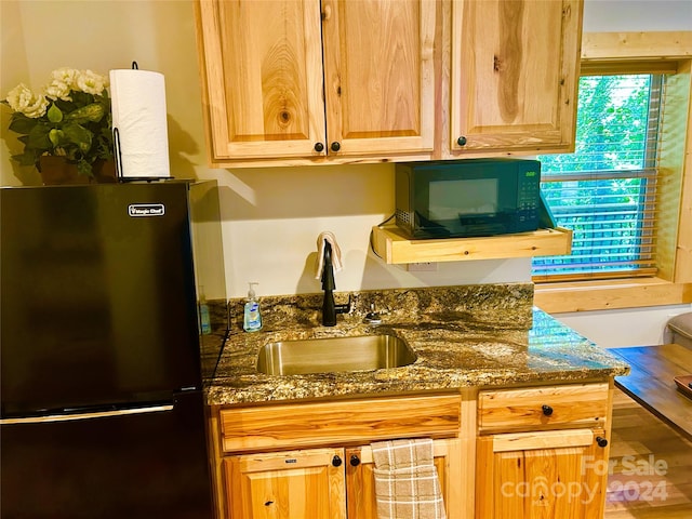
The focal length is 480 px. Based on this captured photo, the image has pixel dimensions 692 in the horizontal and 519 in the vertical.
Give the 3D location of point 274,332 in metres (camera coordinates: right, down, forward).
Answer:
(-0.30, 0.30, 1.98)

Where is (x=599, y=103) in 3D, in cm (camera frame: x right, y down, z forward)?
(163, -100, 309)

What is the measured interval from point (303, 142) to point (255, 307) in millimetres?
739

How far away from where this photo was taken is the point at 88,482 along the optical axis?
4.63 feet

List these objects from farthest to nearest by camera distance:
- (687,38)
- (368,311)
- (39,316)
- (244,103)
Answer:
1. (687,38)
2. (368,311)
3. (244,103)
4. (39,316)

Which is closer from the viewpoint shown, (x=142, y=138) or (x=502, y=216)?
(x=142, y=138)

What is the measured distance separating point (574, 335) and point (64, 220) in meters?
1.78

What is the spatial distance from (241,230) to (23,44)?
1068mm

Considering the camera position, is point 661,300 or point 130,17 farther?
point 661,300

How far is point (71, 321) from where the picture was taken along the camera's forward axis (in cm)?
134

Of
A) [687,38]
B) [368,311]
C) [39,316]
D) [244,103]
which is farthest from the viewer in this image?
[687,38]

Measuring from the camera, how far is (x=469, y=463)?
1.62m

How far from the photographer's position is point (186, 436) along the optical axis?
143cm

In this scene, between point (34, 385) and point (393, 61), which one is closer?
point (34, 385)

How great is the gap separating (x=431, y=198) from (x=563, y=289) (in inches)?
75.2

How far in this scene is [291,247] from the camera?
208 cm

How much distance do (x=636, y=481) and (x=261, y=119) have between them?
95.9 inches

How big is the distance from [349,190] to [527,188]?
0.72m

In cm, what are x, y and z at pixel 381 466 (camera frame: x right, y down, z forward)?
(11, 66, 154)

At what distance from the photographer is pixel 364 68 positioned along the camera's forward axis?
5.32ft

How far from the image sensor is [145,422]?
141 centimetres

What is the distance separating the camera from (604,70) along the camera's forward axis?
9.83 ft

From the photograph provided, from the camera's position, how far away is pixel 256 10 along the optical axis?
5.12ft
